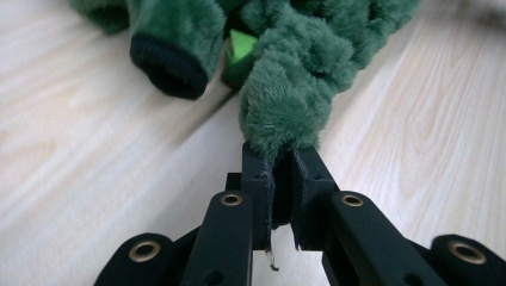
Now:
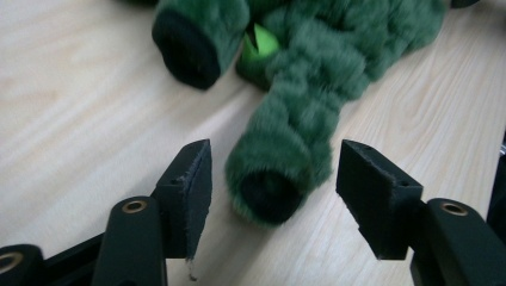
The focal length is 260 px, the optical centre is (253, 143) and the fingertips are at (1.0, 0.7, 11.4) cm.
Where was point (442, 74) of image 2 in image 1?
[451, 90]
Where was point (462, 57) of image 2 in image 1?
[469, 69]
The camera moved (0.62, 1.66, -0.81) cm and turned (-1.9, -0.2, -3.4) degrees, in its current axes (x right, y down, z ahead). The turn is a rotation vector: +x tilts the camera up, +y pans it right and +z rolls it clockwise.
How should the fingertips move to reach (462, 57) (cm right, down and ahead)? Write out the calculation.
Same point in image 1: (469, 69)
Lens distortion: small
Corrected for the turn = (469, 69) rotated by (1.9, 0.2, 3.4) degrees = (477, 73)
Parallax in y = 73 − 57 = 16 px
Pixels from centre = 73 − 143 = -70 px
Depth = (focal length × move down − pixels from centre × move ahead) / parallax = (260 × 1.66 − (-70) × (-0.81)) / 16 = (431.6 − 56.7) / 16 = 374.9 / 16 = 23.4 cm
Right of the camera ≈ 19.1 cm
Down from the camera ≈ -7.8 cm
Offset = (right, down, depth) − fingertips = (19.1, -7.8, 23.4) − (1.0, 0.7, 11.4) = (18.1, -8.5, 12.0) cm
Between the fingers? no
